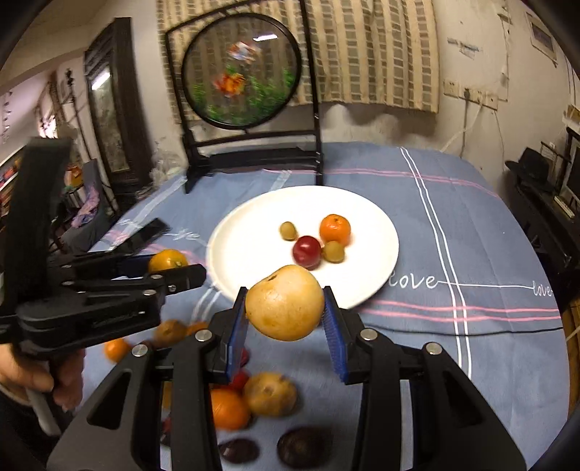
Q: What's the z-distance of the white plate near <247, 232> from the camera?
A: 35.1cm
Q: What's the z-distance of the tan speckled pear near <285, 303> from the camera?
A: 9.6cm
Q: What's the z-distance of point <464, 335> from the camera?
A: 16.7cm
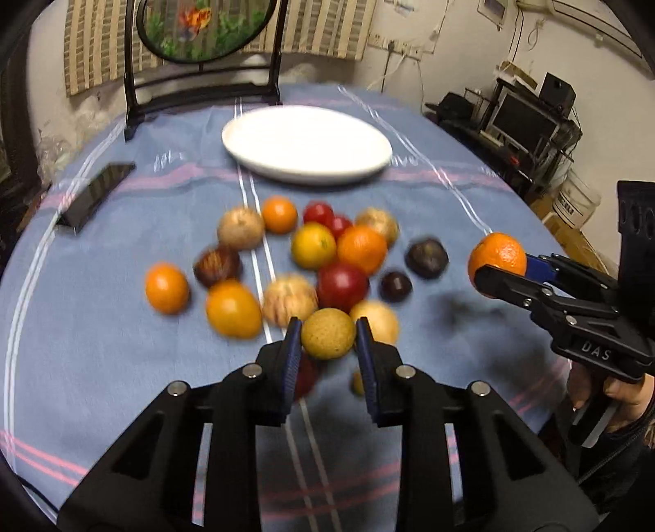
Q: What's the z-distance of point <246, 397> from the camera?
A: 6.4cm
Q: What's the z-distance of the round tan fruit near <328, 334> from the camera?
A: 10.7cm
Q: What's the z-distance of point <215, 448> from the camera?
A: 4.3cm
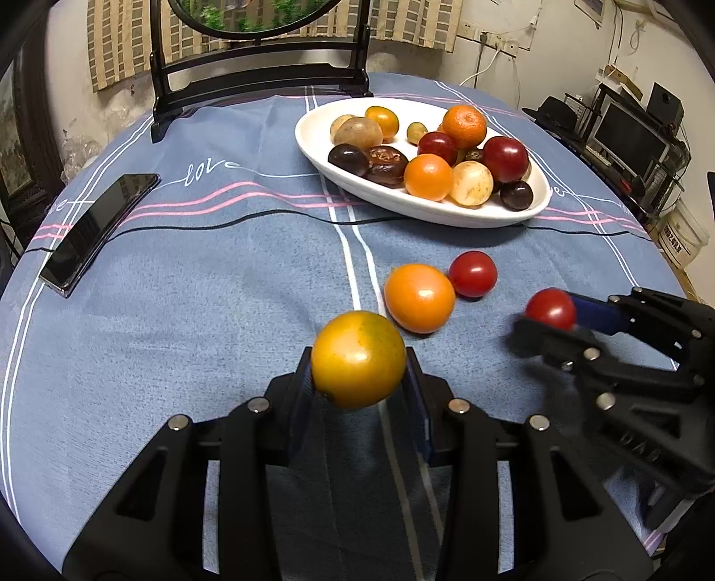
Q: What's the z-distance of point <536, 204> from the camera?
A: 19.2cm
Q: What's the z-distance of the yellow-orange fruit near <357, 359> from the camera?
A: 9.3cm
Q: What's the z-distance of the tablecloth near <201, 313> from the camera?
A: 13.7cm
